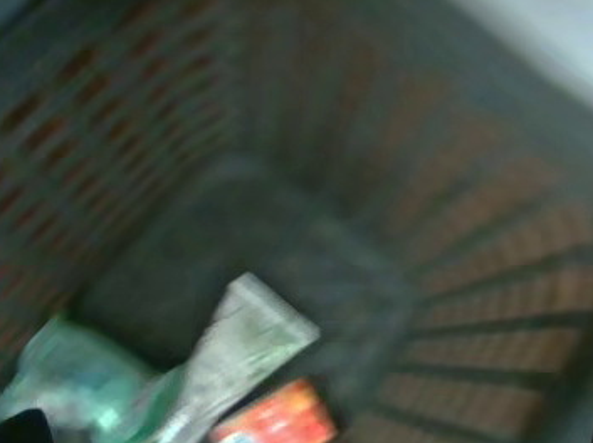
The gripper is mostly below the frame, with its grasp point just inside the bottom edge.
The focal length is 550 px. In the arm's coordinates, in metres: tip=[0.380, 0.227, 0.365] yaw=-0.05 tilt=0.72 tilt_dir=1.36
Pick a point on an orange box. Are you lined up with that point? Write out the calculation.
Orange box: at (267, 438)
Spot straight below the gripper: (264, 399)
Error right in the picture: about 0.003 m
Error up in the picture: about -0.028 m
Picture right, in the arm's axes = (cos(yaw), sin(yaw)) = (cos(-0.05), sin(-0.05)) = (0.999, -0.050)
Picture up, in the arm's axes = (-sin(yaw), cos(yaw)) = (0.050, 0.999)
Move = error right * picture right + error up * picture up = 0.003 * (0.999, -0.050) + (-0.028) * (0.050, 0.999) = (0.002, -0.028) m
New position = tip + move = (0.380, 0.227) + (0.002, -0.028) = (0.382, 0.199) m
Distance to move = sqrt(0.002^2 + (-0.028)^2) = 0.028 m
Lined up (within 0.02 m)? 0.028 >= 0.02, so no
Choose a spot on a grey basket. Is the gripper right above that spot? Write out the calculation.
Grey basket: at (194, 113)
Spot straight below the gripper: (264, 399)
Error right in the picture: about -0.059 m
Error up in the picture: about 0.197 m
Picture right, in the arm's axes = (cos(yaw), sin(yaw)) = (cos(-0.05), sin(-0.05)) = (0.999, -0.050)
Picture up, in the arm's axes = (-sin(yaw), cos(yaw)) = (0.050, 0.999)
Move = error right * picture right + error up * picture up = -0.059 * (0.999, -0.050) + 0.197 * (0.050, 0.999) = (-0.049, 0.200) m
New position = tip + move = (0.380, 0.227) + (-0.049, 0.200) = (0.331, 0.427) m
Distance to move = sqrt((-0.049)^2 + 0.200^2) = 0.206 m
Lined up (within 0.02 m)? 0.206 >= 0.02, so no
